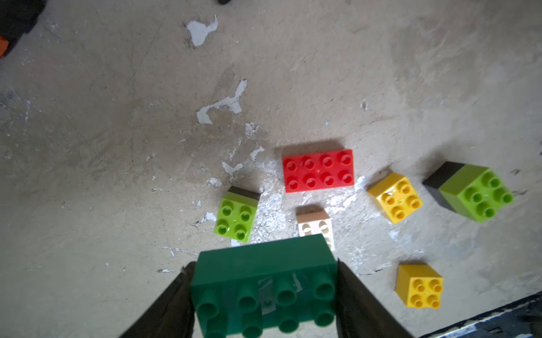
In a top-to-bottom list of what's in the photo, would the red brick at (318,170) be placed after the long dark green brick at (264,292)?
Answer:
no
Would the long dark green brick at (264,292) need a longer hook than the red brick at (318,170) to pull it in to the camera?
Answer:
no
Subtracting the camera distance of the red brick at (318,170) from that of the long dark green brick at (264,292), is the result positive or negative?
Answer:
negative
